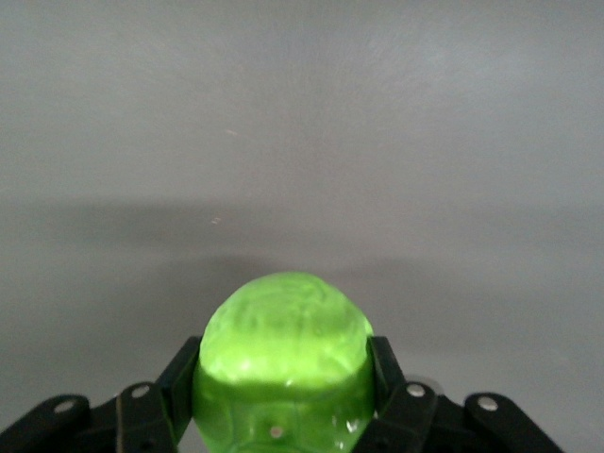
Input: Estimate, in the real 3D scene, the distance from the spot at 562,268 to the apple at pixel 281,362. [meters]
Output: 0.256
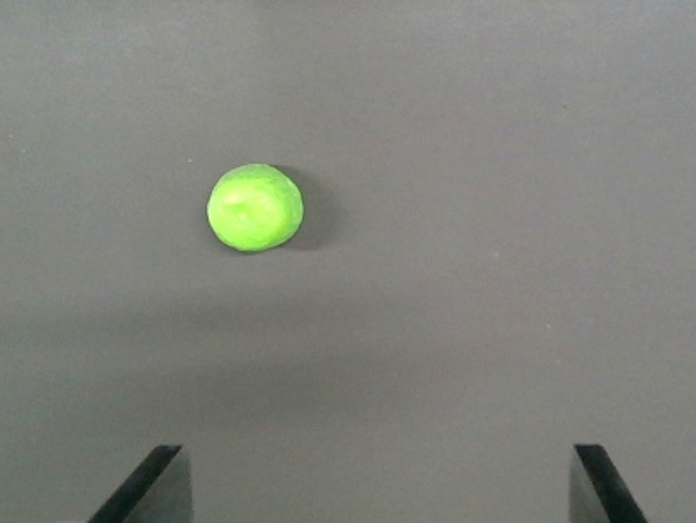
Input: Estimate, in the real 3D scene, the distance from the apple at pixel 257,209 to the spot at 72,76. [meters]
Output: 0.216
